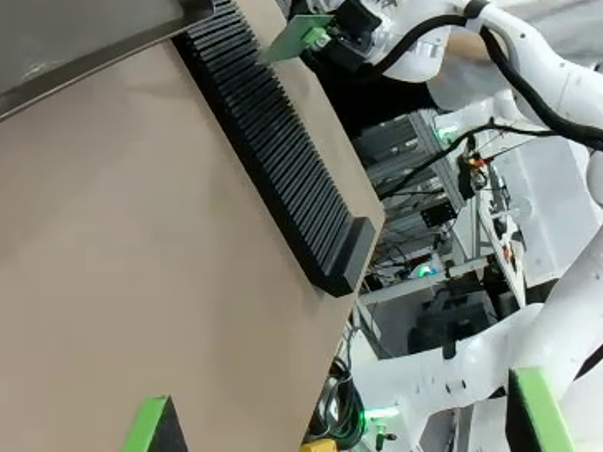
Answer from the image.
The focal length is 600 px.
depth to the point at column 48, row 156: 18.4 inches
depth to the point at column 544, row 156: 101.4 inches
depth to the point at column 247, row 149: 29.1 inches
